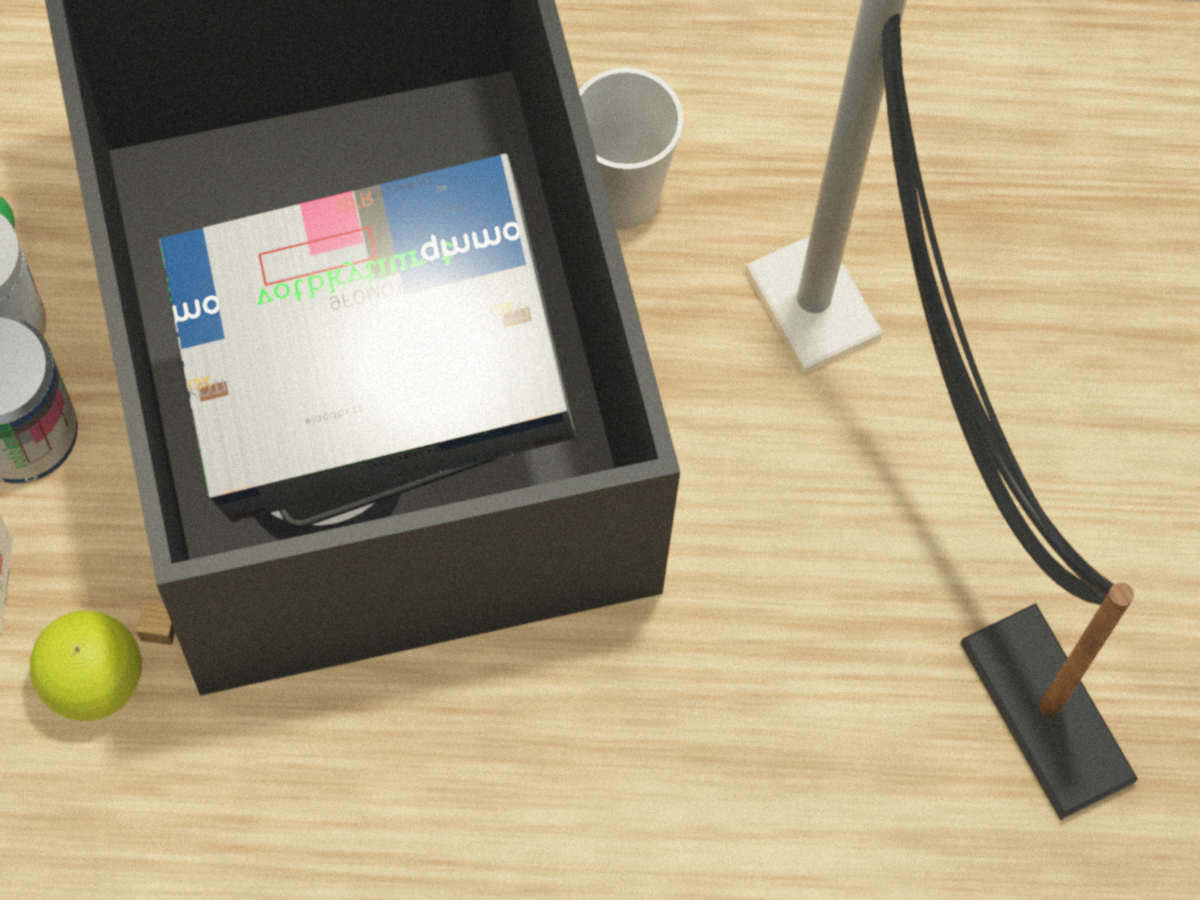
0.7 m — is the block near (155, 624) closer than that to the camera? No
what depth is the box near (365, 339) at Roughly 1.63 m.
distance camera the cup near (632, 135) I'd say 1.85 m.
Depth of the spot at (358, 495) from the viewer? I'd say 1.72 m.
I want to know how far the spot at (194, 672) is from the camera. Approximately 1.70 m.
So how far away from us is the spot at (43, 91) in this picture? Close to 1.89 m.
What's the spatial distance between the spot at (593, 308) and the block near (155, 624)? Looks like 0.34 m.
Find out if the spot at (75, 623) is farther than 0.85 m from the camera Yes
